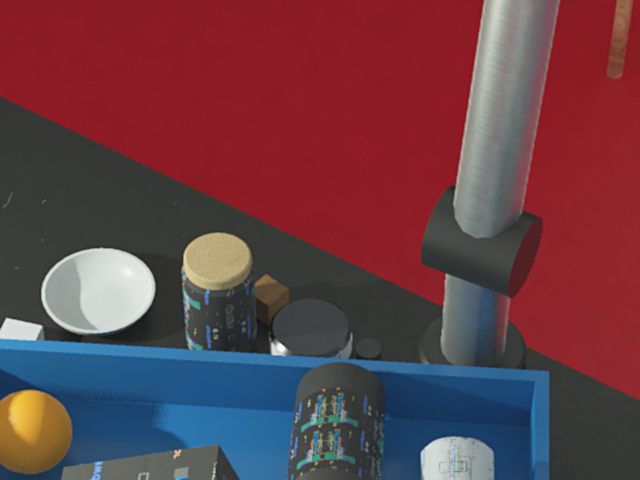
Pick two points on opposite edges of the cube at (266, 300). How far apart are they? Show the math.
Physical span: about 4.3 cm
Edges: (256, 316), (278, 282)
Span in pixels = sqrt((278 - 256)^2 + (316 - 282)^2) = 40 px
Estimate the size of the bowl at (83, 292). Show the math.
Physical span: about 11.6 cm
Edges: (42, 292), (153, 292)
Span in pixels = 153 - 42 = 111 px
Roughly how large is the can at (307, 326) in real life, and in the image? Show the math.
Physical span: about 8.4 cm
Edges: (269, 325), (351, 329)
Span in pixels = sqrt((351 - 269)^2 + (329 - 325)^2) = 82 px
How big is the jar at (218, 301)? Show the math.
Physical span: about 12.3 cm
Edges: (217, 233), (220, 351)
Span in pixels = sqrt((220 - 217)^2 + (351 - 233)^2) = 118 px
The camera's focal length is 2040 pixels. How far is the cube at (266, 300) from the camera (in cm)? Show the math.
Distance = focal length * physical span / span in pixels = 2040 * 4.3 / 40 = 219.3 cm
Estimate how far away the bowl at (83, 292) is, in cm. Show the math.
Distance = focal length * physical span / span in pixels = 2040 * 11.6 / 111 = 213.2 cm
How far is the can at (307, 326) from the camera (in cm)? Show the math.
Distance = focal length * physical span / span in pixels = 2040 * 8.4 / 82 = 209.0 cm
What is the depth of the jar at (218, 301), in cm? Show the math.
Distance = focal length * physical span / span in pixels = 2040 * 12.3 / 118 = 212.6 cm
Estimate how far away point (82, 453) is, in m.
2.02
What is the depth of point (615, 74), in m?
3.77
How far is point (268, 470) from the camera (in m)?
2.00
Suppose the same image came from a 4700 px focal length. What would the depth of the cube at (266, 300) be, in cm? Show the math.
Distance = focal length * physical span / span in pixels = 4700 * 4.3 / 40 = 505.2 cm
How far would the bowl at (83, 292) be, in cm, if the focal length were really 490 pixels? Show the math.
Distance = focal length * physical span / span in pixels = 490 * 11.6 / 111 = 51.2 cm
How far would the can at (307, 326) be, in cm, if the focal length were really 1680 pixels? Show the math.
Distance = focal length * physical span / span in pixels = 1680 * 8.4 / 82 = 172.1 cm
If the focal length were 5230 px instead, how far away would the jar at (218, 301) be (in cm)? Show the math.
Distance = focal length * physical span / span in pixels = 5230 * 12.3 / 118 = 545.2 cm
